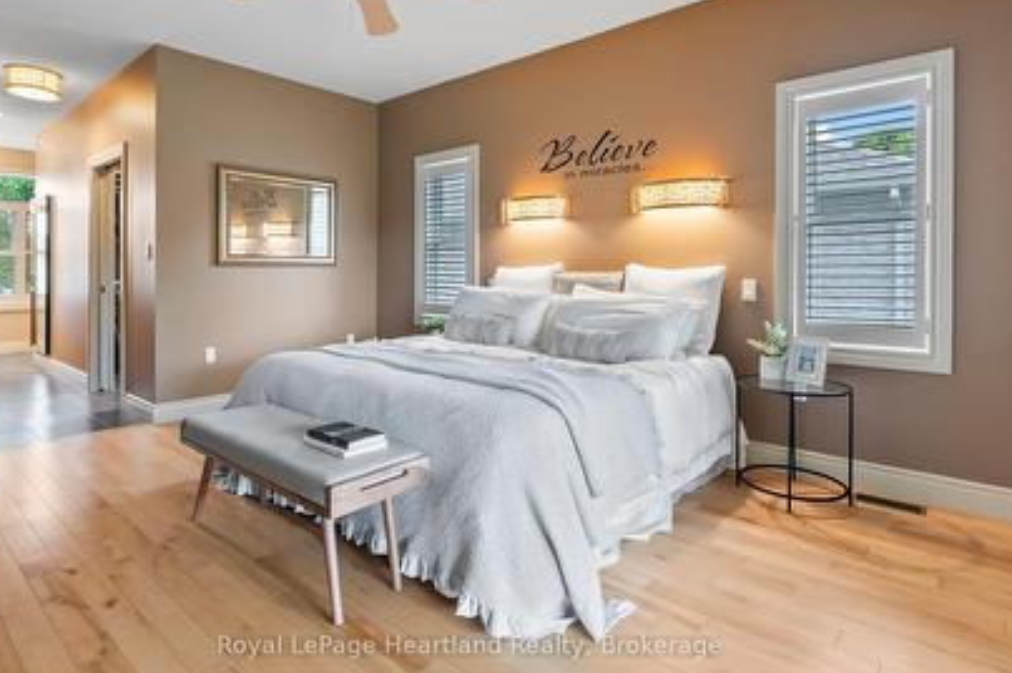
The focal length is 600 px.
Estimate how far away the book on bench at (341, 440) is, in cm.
213.7
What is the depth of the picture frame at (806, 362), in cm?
300.8
